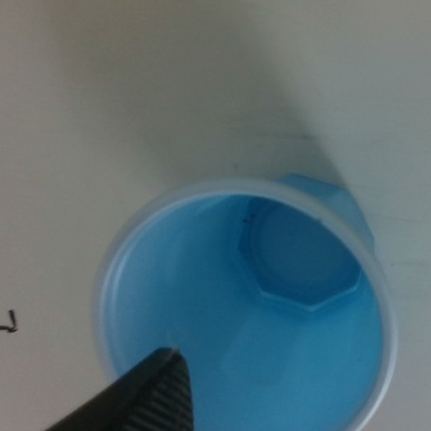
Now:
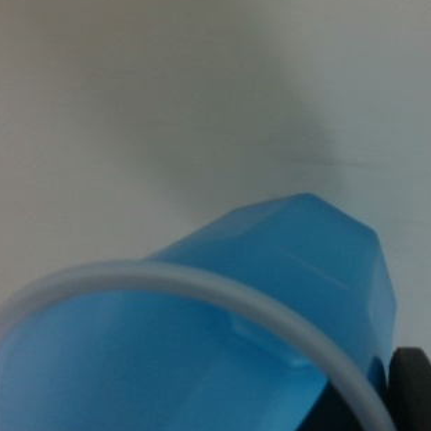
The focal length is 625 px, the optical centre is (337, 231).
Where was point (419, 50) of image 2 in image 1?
[348, 43]
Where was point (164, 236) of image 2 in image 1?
[141, 206]
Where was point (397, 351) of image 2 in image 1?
on the gripper
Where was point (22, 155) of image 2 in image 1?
[21, 140]
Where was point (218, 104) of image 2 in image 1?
[184, 92]
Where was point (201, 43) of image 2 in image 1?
[169, 41]
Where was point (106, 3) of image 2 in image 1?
[90, 10]
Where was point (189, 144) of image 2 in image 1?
[160, 127]
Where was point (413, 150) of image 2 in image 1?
[347, 127]
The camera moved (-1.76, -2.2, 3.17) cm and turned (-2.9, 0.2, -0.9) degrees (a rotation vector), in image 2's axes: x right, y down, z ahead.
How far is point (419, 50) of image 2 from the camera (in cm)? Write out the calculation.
Same point in image 1: (348, 43)
Lens distortion: small
With the camera's turn undone = (348, 43) rotated by (2.9, -0.2, 0.9) degrees = (349, 8)
Shift in x = 349 − 419 = -70 px
Pixels from centre = 349 − 337 = 12 px
Depth = (focal length × move right − pixels from centre × move ahead) / shift = (625 × (-1.76) − 12 × 3.17) / (-70) = (-1100 − 38.04) / (-70) = -1138.04 / (-70) = 16.3 cm
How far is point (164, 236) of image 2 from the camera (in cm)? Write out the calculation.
Same point in image 1: (141, 206)
Lens distortion: small
With the camera's turn undone = (141, 206) rotated by (2.9, -0.2, 0.9) degrees = (139, 171)
Shift in y = 171 − 236 = -65 px
Pixels from centre = 171 − 231 = -60 px
Depth = (focal length × move down − pixels from centre × move ahead) / shift = (625 × (-2.2) − (-60) × 3.17) / (-65) = (-1375 − (-190.2)) / (-65) = -1184.8 / (-65) = 18.2 cm
